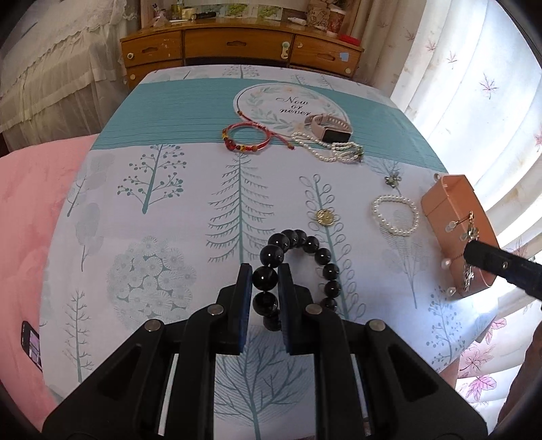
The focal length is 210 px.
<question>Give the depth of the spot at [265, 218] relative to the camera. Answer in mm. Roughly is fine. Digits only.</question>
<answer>201</answer>
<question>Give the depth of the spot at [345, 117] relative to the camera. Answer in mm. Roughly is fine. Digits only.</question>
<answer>336</answer>
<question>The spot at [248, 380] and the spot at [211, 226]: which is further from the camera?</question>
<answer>spot at [211, 226]</answer>
